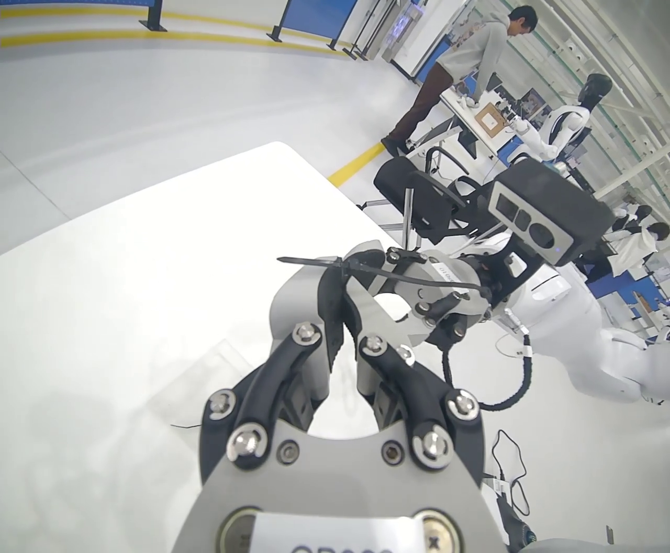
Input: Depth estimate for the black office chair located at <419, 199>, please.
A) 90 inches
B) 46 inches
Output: B
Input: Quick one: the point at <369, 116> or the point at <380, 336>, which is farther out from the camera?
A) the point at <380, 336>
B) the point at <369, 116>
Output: B
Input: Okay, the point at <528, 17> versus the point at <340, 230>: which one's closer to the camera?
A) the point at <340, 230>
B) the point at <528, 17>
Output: A
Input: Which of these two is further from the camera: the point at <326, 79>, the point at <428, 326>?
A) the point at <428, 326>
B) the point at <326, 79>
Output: B
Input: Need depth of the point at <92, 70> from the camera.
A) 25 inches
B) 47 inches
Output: B
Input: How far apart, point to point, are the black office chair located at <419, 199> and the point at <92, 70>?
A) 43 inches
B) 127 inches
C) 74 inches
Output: C
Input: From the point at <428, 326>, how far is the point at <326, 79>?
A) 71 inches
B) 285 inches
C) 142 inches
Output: C
